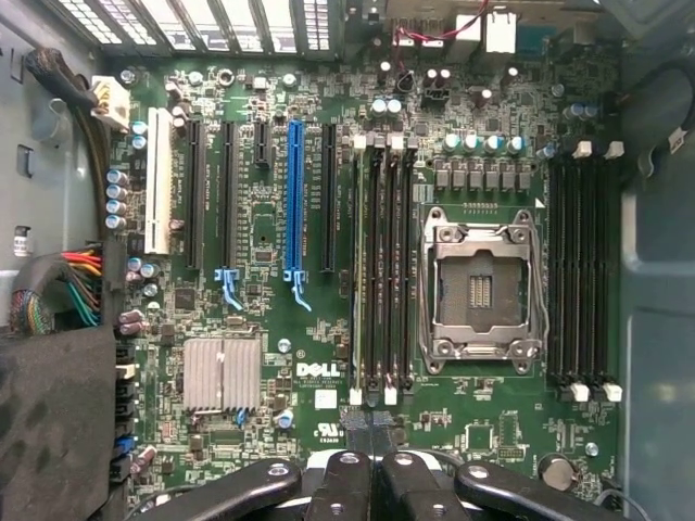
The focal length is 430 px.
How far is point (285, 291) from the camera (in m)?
0.268
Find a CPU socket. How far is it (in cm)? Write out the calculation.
Position in the image: (477, 287)
Edge pixels: (479, 225), (479, 359)
Span in the image = 359 - 225 = 134 px
True span ~ 8.4 cm
Depth = focal length * true span / span in the image = 430 * 8.4 / 134 = 27.0 cm
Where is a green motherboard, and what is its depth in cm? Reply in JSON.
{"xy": [445, 407], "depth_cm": 27.0}
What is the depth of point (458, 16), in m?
0.244
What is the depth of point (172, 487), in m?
0.262
